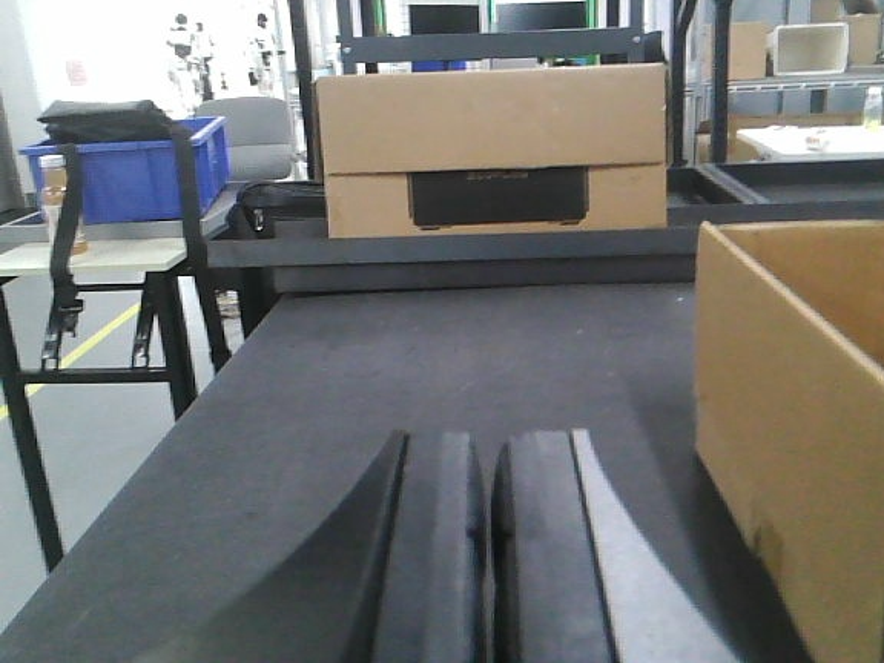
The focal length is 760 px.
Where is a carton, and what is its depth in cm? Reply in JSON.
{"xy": [580, 126], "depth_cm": 99.6}
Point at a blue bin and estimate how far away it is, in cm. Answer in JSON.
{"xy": [131, 178], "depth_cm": 143.7}
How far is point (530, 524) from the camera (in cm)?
8.1
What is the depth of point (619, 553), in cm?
7.8
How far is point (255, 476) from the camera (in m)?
0.635
